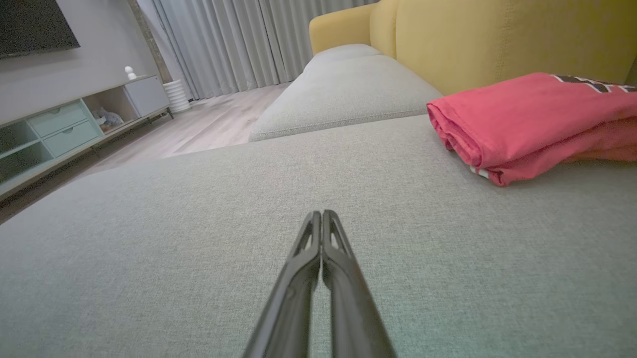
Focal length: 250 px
How far is the point at (x=106, y=303) from where the picture was taken in centimetres? A rough figure will do. Leave out the unit. 20
Which one is closer to the lens, the point at (x=135, y=242) or the point at (x=260, y=289), in this image? point at (x=260, y=289)
Is it the point at (x=397, y=246) or the point at (x=477, y=44) that's farther from the camera? point at (x=477, y=44)
What's the range from the camera to the point at (x=123, y=309) in centimetres? A rough figure will do. Leave out the unit. 19
dist the point at (x=397, y=246) to the point at (x=135, y=242) in centimetres? A rough figure will do. Leave out the unit. 26
How far is the point at (x=248, y=271) from me, looking through this camera in centimetres? A rough figure will do. Leave out the unit. 20
